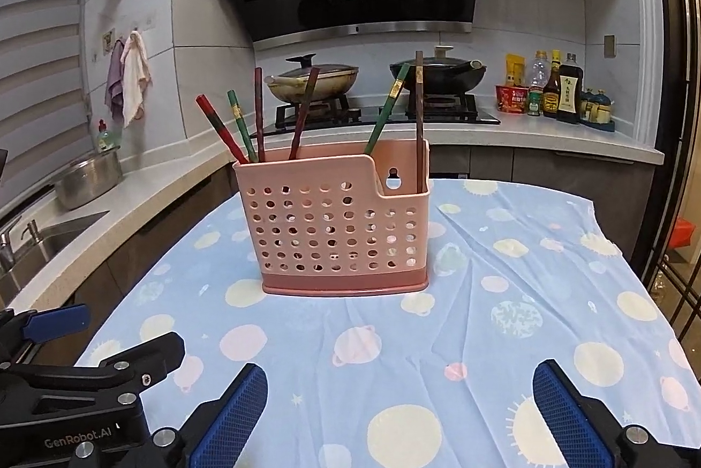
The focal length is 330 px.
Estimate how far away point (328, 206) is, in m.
0.288
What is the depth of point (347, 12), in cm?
95.1
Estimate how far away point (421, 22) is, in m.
1.000
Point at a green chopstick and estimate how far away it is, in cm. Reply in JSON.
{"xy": [403, 72], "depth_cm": 27.8}
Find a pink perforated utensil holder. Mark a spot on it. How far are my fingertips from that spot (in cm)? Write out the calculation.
Where the fingertips would meet: at (403, 366), depth ≈ 12.9 cm
Pink perforated utensil holder: at (338, 220), depth ≈ 29.7 cm
Ahead = object depth - fingertip depth = 29.7 - 12.9 = 16.8 cm
Right of the fingertips ≈ -5.8 cm
Down from the fingertips ≈ -8.6 cm
Distance = sqrt(ahead^2 + right^2 + down^2) = sqrt(16.8^2 + (-5.8)^2 + (-8.6)^2) = 19.7 cm
